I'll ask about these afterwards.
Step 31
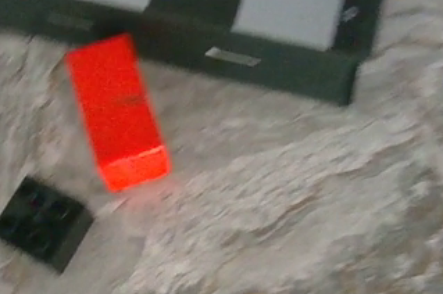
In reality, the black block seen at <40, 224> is 3.5 cm wide.
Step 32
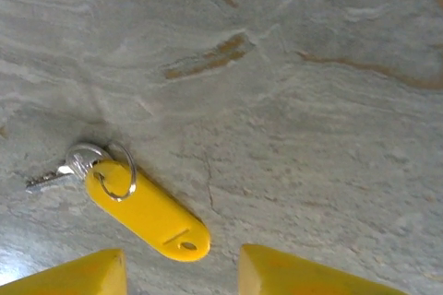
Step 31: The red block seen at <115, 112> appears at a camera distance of 23.3 cm.
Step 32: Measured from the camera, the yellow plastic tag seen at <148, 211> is 11.8 cm away.
